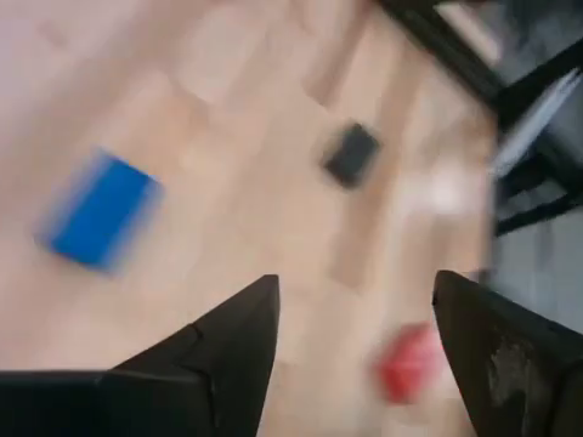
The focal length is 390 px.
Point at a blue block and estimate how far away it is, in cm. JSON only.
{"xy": [98, 210], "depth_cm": 22.0}
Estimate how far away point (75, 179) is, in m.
0.234
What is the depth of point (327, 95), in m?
0.394
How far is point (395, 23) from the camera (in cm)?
52.6
